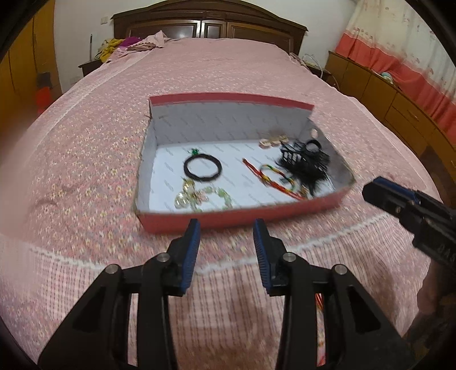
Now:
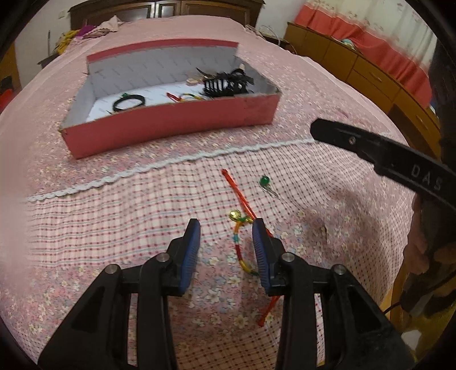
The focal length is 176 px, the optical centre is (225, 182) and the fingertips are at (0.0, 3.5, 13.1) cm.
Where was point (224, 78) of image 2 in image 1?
[304, 155]
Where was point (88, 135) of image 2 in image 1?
[169, 222]
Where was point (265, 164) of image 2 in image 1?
[334, 254]
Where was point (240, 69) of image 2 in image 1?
[316, 140]
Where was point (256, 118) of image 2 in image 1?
[330, 205]
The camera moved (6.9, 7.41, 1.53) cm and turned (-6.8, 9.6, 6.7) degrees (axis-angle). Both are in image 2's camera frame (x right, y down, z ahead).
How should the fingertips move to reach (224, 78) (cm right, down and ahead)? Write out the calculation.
Same point in image 1: (304, 155)
Lens distortion: too large to triangulate
Depth by eye ≈ 22.3 cm
Right of the camera ≈ -0.1 cm
Down from the camera ≈ -15.0 cm
Offset = (right, down, depth) - fingertips = (-0.1, -15.0, 22.3) - (0.0, 3.5, 13.1) = (-0.1, -18.5, 9.2) cm
Would closing now pinch that exact spot? no
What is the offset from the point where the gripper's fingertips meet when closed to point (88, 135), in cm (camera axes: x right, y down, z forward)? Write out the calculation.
Same point in image 1: (169, 222)
Lens distortion: too large to triangulate
Depth by eye ≈ 13.5 cm
Right of the camera ≈ -14.1 cm
Down from the camera ≈ -4.9 cm
Offset = (right, down, depth) - fingertips = (-14.1, -4.9, 13.5) - (0.0, 3.5, 13.1) = (-14.1, -8.4, 0.4) cm
Would closing now pinch that exact spot? no
